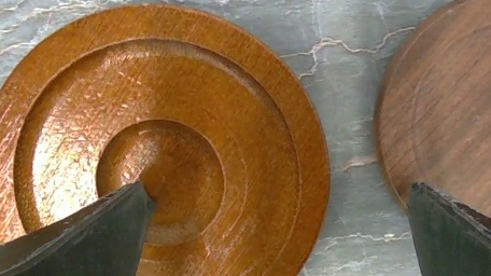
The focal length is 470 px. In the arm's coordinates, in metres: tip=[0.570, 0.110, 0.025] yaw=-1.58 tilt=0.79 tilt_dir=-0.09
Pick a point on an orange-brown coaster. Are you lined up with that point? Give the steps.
Orange-brown coaster: at (151, 97)
Going straight down, the gripper lands at: (275, 189)
Error right in the image ≈ -0.039 m
Error up in the image ≈ 0.031 m
Image right, in the arm's axes = (cos(yaw), sin(yaw)) = (cos(-1.58), sin(-1.58)) = (-0.009, -1.000)
Image up, in the arm's axes = (-sin(yaw), cos(yaw)) = (1.000, -0.009)
Move = error right × image right + error up × image up = -0.039 × (-0.009, -1.000) + 0.031 × (1.000, -0.009) = (0.031, 0.039) m
Goal = tip + move = (0.570, 0.110) + (0.031, 0.039) = (0.601, 0.149) m
Distance to move = √(0.031² + 0.039²) = 0.050 m
Lined up (within 0.02 m)? 0.050 ≥ 0.02, so no
